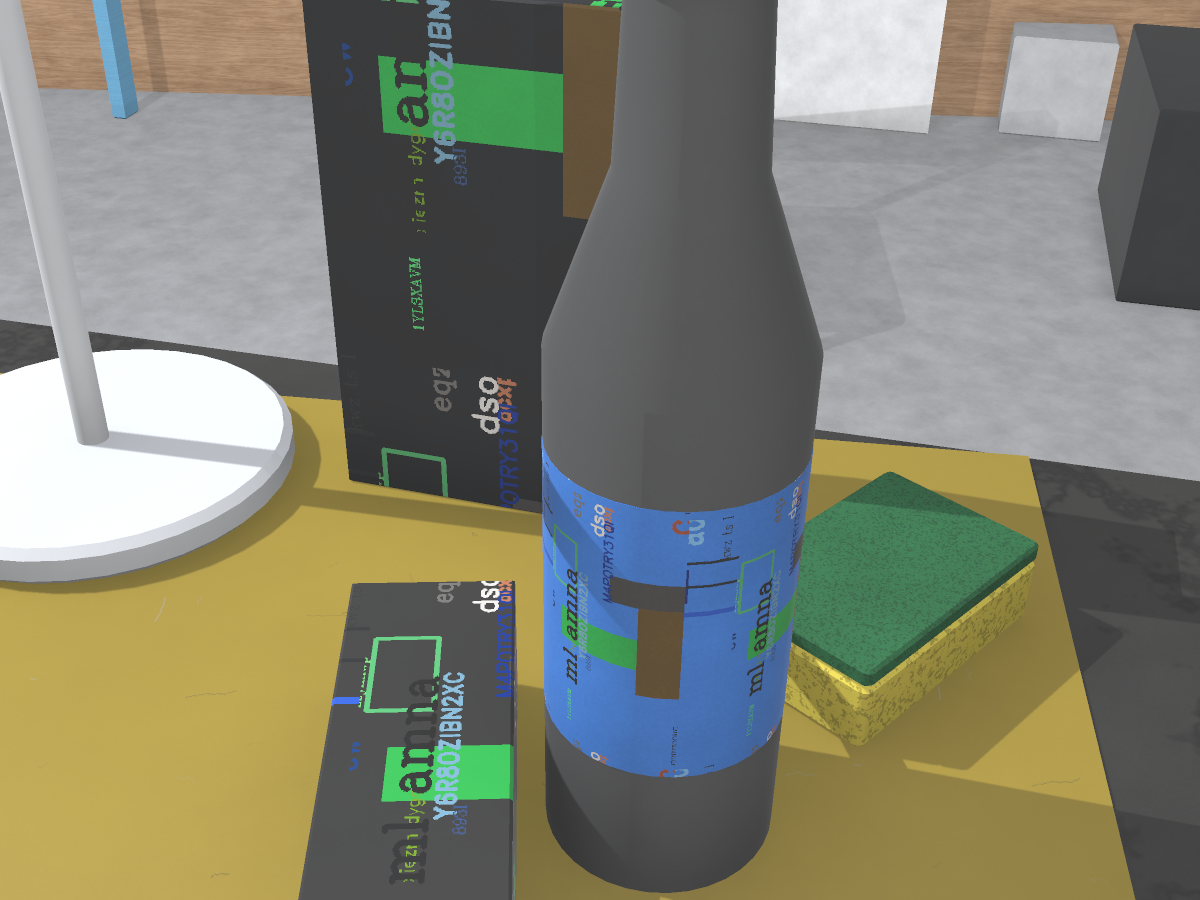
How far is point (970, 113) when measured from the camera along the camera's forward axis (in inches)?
124.60

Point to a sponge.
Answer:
(897,601)

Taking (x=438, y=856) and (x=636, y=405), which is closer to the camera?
(x=636, y=405)

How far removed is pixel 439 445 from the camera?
0.48 metres

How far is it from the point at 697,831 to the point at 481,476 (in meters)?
0.18

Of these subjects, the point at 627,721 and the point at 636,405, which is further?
the point at 627,721

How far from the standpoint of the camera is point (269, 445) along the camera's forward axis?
1.612ft

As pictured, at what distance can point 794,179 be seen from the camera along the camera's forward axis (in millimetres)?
2819

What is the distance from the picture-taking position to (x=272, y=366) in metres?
0.57

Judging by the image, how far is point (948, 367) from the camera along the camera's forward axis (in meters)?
2.15

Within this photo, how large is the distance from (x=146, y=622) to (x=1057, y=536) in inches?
11.91

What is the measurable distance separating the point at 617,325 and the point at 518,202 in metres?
0.16

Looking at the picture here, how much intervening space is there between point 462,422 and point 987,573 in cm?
17.8

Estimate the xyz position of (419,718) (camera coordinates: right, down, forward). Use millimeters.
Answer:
(-44, 66, 340)

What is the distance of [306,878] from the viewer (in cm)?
29.8

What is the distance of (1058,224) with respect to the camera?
8.664 ft

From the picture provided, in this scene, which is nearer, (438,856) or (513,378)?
(438,856)

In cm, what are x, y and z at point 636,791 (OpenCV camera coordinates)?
(0.9, 8.0, 32.7)
